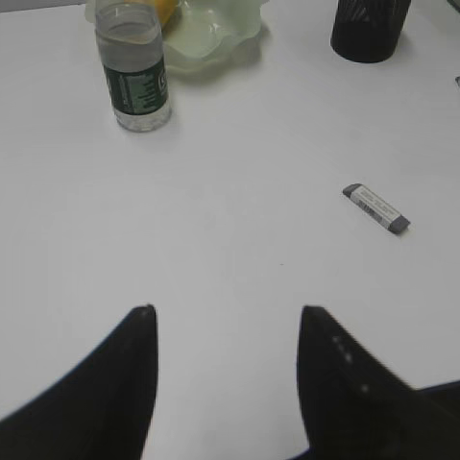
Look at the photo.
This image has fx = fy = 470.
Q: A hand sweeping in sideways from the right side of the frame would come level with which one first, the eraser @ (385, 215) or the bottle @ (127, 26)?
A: The eraser.
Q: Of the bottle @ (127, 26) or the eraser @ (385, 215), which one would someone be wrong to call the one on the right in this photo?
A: The bottle.
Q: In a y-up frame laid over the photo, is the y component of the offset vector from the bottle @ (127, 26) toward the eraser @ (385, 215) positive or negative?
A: Negative.
